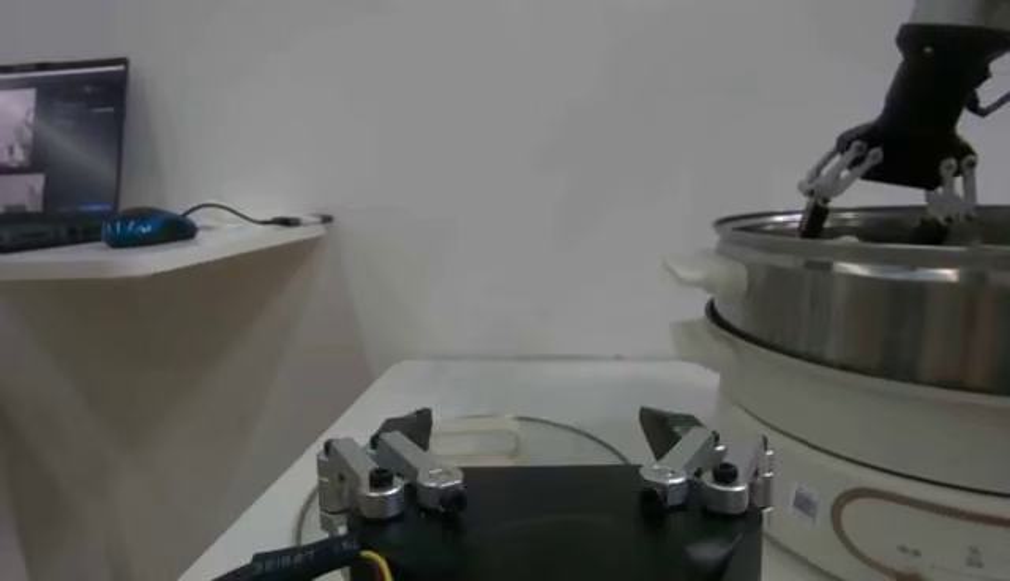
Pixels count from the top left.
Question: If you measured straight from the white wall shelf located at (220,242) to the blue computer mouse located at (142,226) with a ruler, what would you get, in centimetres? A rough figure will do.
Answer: The distance separating the white wall shelf located at (220,242) and the blue computer mouse located at (142,226) is roughly 7 cm.

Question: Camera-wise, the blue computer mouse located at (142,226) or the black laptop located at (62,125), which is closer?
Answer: Between the blue computer mouse located at (142,226) and the black laptop located at (62,125), the one that comes first in depth is the blue computer mouse.

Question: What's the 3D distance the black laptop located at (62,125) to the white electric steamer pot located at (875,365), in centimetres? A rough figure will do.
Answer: The distance separating the black laptop located at (62,125) and the white electric steamer pot located at (875,365) is roughly 101 cm.

